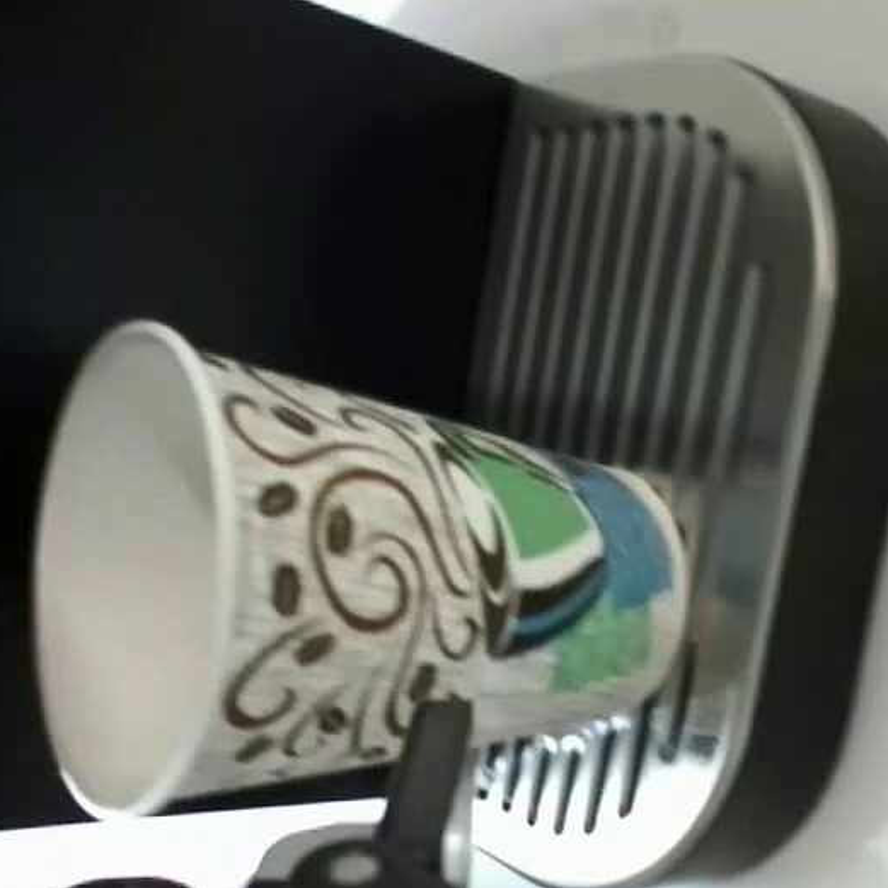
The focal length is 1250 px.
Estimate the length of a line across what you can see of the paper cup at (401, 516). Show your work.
Actual size ≈ 12.5 cm
Edge pixels: (34, 589), (630, 472)
Apparent size = sqrt((630 - 34)^2 + (589 - 472)^2) = 607 px
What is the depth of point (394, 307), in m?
0.317
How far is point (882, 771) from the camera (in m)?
0.278
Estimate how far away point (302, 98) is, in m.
0.291
